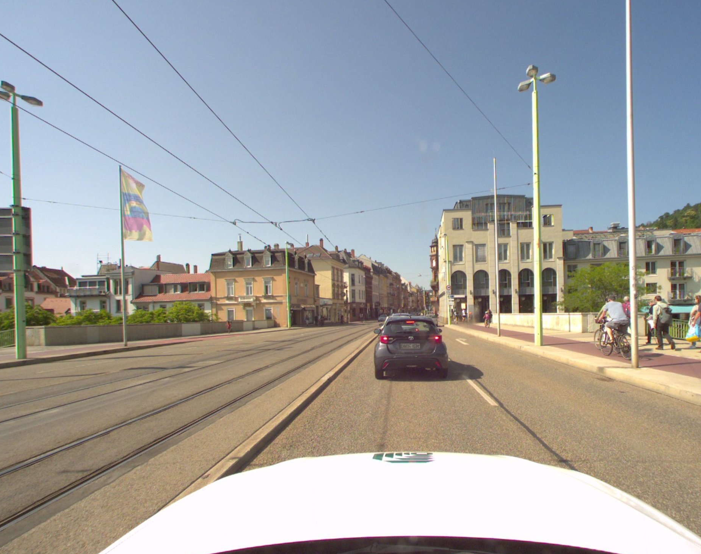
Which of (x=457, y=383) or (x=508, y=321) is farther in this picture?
(x=508, y=321)

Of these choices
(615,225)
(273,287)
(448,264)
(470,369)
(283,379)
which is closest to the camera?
(283,379)

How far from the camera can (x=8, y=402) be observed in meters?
7.44

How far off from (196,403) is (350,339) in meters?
15.6

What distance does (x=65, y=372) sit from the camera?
40.8ft

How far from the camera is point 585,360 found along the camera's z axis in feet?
30.1

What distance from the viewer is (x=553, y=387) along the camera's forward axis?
6.82 meters

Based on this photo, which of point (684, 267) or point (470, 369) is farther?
point (684, 267)

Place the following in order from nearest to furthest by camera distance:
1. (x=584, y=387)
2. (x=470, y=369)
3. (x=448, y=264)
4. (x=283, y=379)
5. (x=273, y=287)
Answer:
(x=584, y=387) < (x=283, y=379) < (x=470, y=369) < (x=448, y=264) < (x=273, y=287)

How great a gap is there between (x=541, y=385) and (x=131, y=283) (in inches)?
2434

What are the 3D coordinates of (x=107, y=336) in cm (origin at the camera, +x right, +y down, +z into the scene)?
(-1579, 400, 2635)

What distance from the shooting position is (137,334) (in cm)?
2876

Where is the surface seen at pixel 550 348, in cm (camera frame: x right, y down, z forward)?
(717, 251, 1220)

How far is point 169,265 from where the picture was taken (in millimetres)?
86178

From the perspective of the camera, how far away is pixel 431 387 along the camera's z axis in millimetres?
7680

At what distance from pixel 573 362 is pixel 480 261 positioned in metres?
38.2

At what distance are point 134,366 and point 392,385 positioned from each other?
9761 mm

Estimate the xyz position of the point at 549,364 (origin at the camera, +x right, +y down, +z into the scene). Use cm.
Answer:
(584, 251, 990)

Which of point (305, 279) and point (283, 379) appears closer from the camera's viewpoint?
point (283, 379)

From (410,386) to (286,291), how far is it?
45222 mm

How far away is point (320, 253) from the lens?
73064 millimetres

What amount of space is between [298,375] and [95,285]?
202 ft

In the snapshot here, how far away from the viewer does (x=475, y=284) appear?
151 ft
